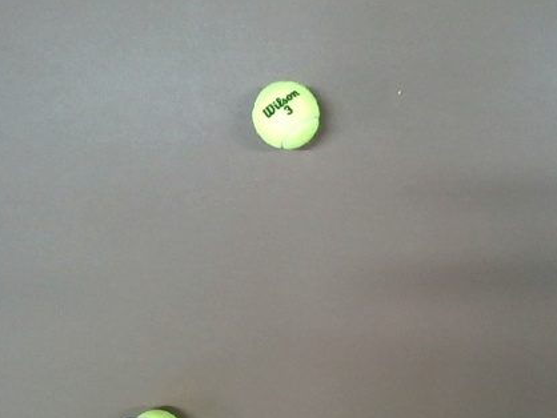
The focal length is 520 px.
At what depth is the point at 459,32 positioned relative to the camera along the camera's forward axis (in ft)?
1.80

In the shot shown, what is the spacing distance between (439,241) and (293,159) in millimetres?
192

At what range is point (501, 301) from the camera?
582mm

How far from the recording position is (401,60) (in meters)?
0.56

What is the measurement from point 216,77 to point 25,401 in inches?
18.92

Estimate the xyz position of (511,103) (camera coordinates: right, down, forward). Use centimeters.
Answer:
(25.4, -11.6, 55.0)

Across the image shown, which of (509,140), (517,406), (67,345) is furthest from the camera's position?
(67,345)

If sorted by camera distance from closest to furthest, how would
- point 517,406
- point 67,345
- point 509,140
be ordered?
point 509,140 → point 517,406 → point 67,345

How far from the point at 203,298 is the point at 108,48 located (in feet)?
0.98

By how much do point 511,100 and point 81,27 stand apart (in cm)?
47.2

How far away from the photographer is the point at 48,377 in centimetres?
67.5

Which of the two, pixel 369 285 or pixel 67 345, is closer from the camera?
pixel 369 285

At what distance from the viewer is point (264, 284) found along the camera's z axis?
61.8cm

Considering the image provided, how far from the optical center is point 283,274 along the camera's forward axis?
613 mm

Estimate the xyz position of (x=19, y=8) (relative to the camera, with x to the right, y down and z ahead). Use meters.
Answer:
(-0.276, -0.214, 0.609)

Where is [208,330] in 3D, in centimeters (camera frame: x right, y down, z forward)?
(-8.5, 15.0, 63.6)

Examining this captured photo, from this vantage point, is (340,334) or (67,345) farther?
(67,345)

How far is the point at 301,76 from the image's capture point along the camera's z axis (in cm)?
57.7

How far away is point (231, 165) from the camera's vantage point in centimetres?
60.2

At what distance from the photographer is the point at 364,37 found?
0.56m

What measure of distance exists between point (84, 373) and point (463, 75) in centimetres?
58.0

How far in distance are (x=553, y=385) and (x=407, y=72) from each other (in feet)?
1.37

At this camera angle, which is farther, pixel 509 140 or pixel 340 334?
pixel 340 334
